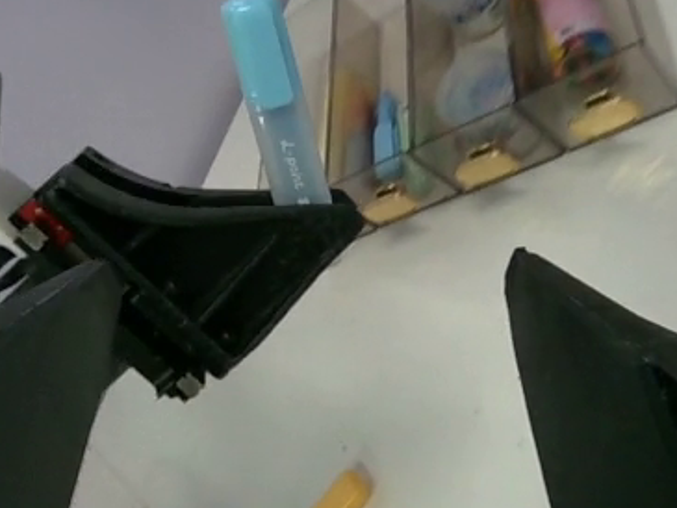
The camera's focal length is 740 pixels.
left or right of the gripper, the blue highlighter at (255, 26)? Looks like left.
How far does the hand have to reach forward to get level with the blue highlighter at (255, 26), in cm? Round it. It's 14 cm.
